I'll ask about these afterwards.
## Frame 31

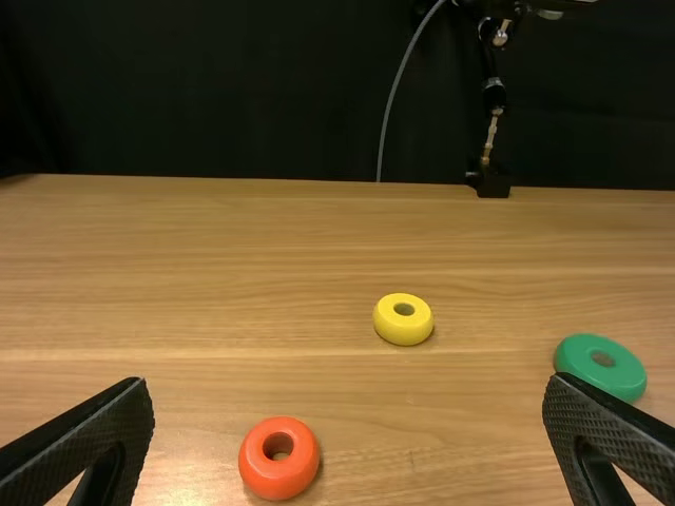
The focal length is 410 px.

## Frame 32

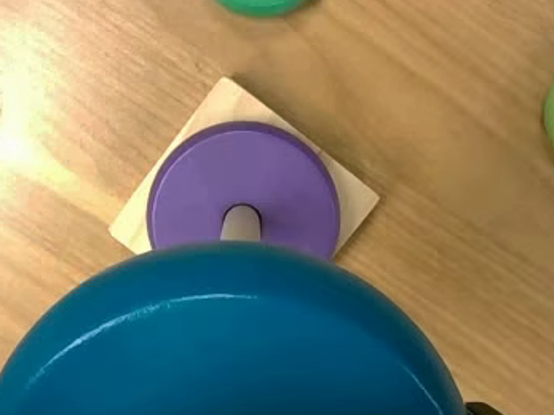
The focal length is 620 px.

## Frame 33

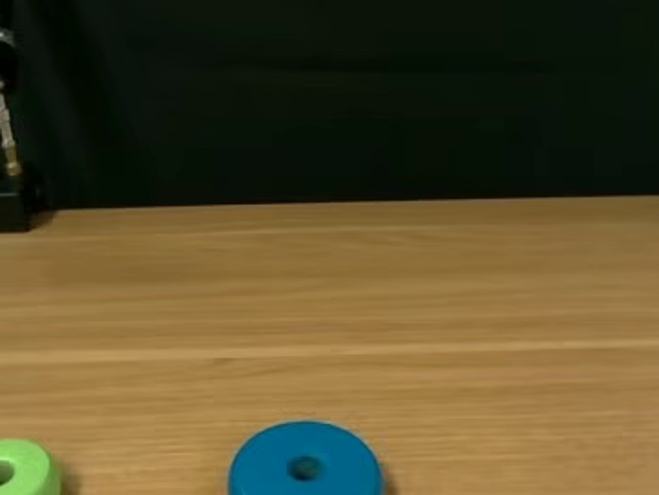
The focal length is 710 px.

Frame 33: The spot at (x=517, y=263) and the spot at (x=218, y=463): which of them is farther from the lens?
the spot at (x=517, y=263)

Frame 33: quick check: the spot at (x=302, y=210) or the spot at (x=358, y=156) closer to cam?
the spot at (x=302, y=210)

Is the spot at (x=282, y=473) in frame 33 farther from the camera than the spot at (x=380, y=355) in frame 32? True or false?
true

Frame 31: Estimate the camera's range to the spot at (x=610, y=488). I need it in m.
roughly 0.064 metres

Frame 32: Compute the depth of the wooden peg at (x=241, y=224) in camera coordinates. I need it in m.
roughly 0.225 metres

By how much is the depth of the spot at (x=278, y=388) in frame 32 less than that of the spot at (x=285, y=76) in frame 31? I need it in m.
0.554 metres

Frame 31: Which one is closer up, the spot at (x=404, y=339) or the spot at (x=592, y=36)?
the spot at (x=404, y=339)

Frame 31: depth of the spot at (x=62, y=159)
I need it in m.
roughly 0.665 metres

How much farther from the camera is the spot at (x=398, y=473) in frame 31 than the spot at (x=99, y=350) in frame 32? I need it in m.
0.156 metres

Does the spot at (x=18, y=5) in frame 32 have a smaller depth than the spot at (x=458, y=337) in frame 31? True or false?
true

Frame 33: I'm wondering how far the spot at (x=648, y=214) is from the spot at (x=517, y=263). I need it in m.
roughly 0.159 metres

